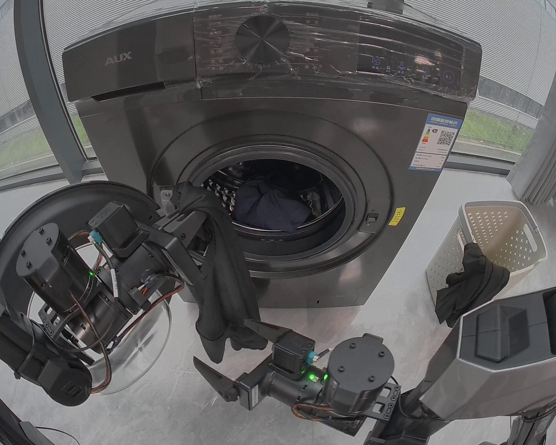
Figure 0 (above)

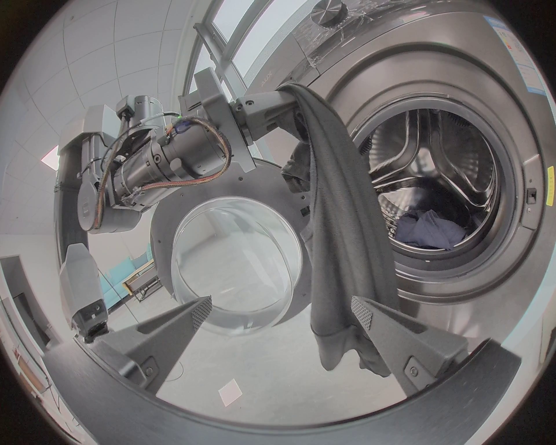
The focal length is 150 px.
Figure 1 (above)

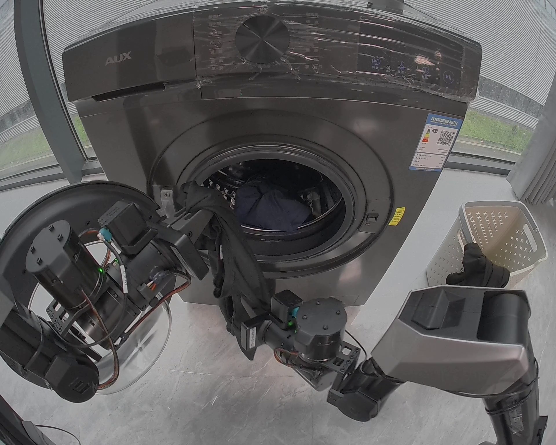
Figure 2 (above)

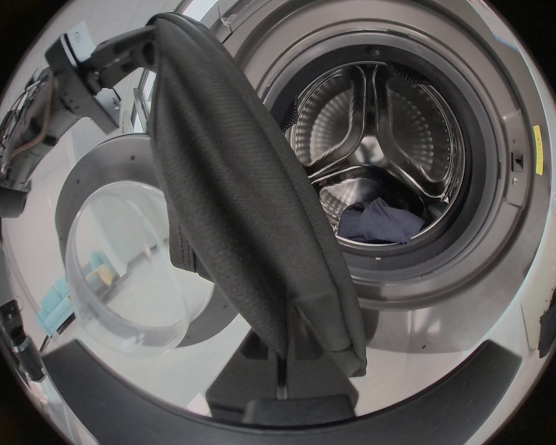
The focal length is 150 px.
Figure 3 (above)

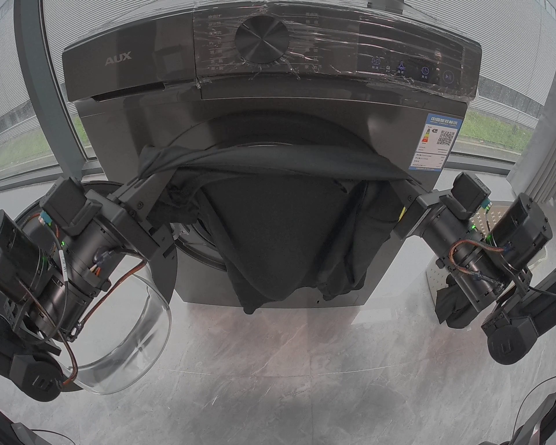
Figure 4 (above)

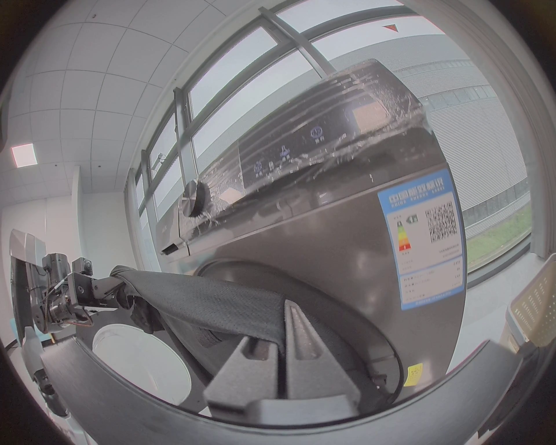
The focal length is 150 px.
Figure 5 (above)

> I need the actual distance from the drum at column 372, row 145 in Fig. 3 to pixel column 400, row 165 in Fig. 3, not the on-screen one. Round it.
~9 cm
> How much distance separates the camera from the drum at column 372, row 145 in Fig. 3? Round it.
~33 cm
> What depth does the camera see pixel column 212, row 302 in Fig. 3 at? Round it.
~26 cm
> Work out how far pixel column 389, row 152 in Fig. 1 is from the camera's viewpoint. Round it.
~39 cm
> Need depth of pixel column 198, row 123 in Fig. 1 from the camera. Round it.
~9 cm
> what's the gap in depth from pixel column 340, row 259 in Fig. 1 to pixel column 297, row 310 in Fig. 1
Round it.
~23 cm
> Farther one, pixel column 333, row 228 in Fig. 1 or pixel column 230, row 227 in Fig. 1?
pixel column 230, row 227 in Fig. 1
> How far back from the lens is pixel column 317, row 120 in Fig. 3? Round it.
~40 cm
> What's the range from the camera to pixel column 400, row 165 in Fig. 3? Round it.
~32 cm
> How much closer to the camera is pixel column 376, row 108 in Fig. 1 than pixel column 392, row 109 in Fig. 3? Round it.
10 cm
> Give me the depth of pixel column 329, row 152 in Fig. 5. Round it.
~11 cm
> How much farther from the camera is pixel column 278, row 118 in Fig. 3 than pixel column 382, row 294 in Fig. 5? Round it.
8 cm
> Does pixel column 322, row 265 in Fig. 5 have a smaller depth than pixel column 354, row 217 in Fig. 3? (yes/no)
yes
